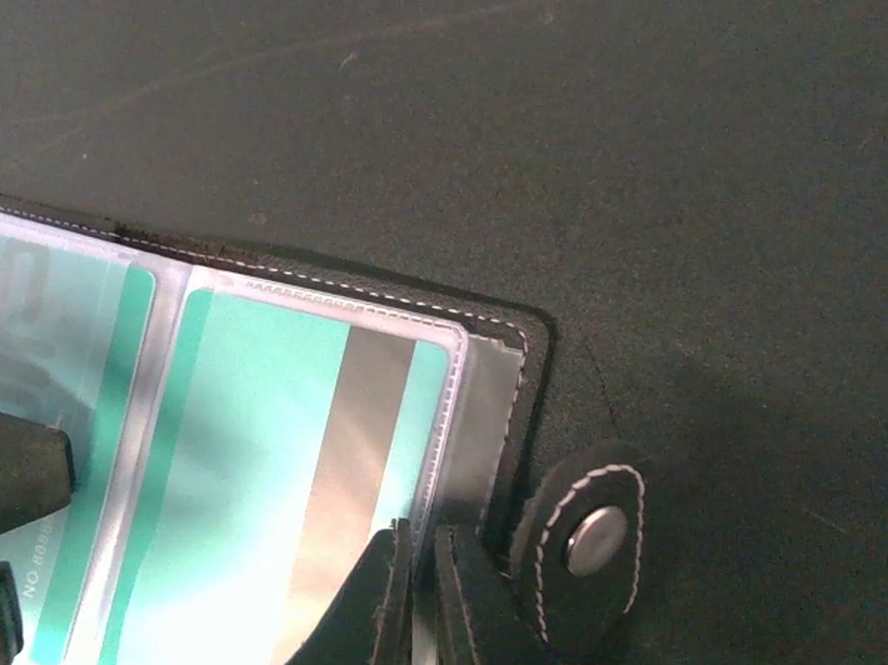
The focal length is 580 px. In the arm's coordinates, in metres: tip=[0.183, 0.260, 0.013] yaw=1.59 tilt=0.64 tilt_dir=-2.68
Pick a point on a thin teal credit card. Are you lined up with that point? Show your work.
Thin teal credit card: pixel (289, 448)
Spot straight below the gripper: (424, 559)
Error right in the picture ≈ -0.026 m
Error up in the picture ≈ 0.018 m
Picture right, in the arm's axes = (cos(yaw), sin(yaw)) = (cos(1.59), sin(1.59)) = (-0.019, 1.000)
Picture up, in the arm's axes = (-sin(yaw), cos(yaw)) = (-1.000, -0.019)
Move = error right * picture right + error up * picture up = -0.026 * (-0.019, 1.000) + 0.018 * (-1.000, -0.019) = (-0.018, -0.026) m
Target = tip + move = (0.183, 0.260) + (-0.018, -0.026) = (0.165, 0.234) m
Distance to move = sqrt((-0.018)^2 + (-0.026)^2) = 0.032 m
Lined up (within 0.02 m)? 0.032 >= 0.02, so no
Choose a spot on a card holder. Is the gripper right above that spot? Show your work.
Card holder: pixel (270, 403)
Spot straight below the gripper: (424, 559)
Error right in the picture ≈ -0.029 m
Error up in the picture ≈ 0.027 m
Picture right, in the arm's axes = (cos(yaw), sin(yaw)) = (cos(1.59), sin(1.59)) = (-0.019, 1.000)
Picture up, in the arm's axes = (-sin(yaw), cos(yaw)) = (-1.000, -0.019)
Move = error right * picture right + error up * picture up = -0.029 * (-0.019, 1.000) + 0.027 * (-1.000, -0.019) = (-0.026, -0.030) m
Target = tip + move = (0.183, 0.260) + (-0.026, -0.030) = (0.157, 0.230) m
Distance to move = sqrt((-0.026)^2 + (-0.030)^2) = 0.040 m
Lined up (within 0.02 m)? 0.040 >= 0.02, so no
